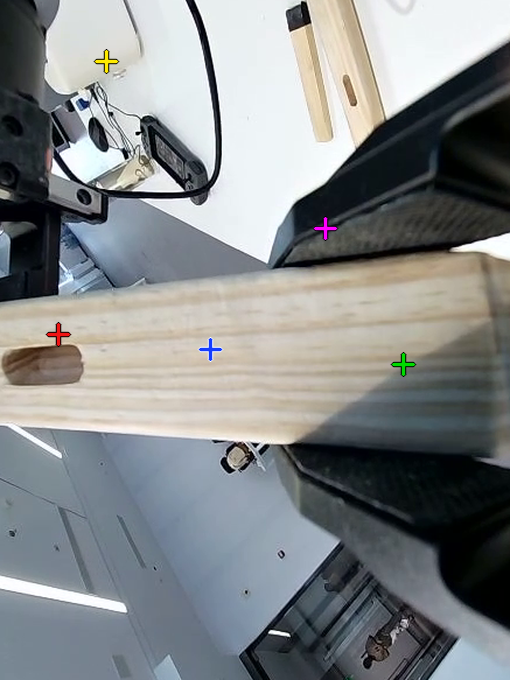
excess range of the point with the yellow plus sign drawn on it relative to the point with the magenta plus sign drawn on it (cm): 64.4
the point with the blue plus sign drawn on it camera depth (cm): 9.0
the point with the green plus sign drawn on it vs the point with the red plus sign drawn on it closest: point with the green plus sign drawn on it
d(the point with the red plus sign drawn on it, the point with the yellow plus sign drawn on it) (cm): 85.2
